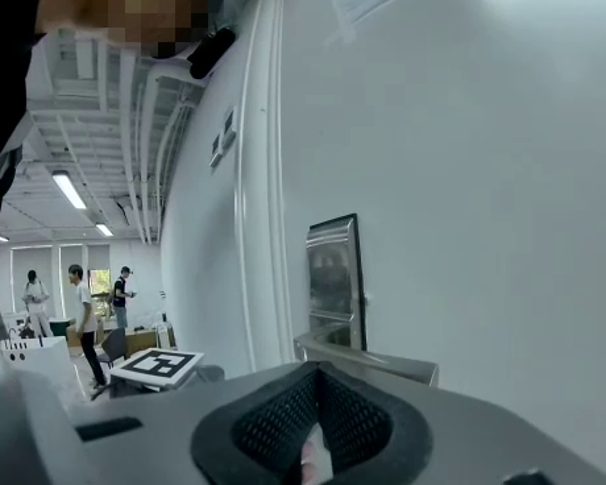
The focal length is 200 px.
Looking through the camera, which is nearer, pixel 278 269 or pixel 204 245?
pixel 278 269

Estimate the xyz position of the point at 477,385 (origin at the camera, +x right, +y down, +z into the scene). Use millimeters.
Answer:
(133, 107, 96)

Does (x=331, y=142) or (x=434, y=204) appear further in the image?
(x=331, y=142)

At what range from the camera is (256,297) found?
0.318 metres

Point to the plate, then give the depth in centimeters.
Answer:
(333, 284), 20.4 centimeters

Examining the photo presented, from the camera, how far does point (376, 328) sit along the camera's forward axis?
0.565ft

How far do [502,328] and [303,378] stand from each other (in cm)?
14.0

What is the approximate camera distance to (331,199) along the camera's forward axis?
8.88 inches

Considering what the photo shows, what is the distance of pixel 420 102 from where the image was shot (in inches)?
5.68

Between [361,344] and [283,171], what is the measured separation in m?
0.259

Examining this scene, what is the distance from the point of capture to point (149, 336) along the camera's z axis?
219.9cm

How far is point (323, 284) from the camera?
0.708ft

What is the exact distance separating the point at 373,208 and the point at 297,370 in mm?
153

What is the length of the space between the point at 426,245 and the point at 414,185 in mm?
52

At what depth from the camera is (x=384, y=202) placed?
0.571 feet

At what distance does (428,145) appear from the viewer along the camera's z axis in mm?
141

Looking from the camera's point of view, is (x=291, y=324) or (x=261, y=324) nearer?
(x=291, y=324)

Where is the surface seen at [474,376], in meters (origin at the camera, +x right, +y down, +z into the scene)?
(0.131, 0.100, 0.099)
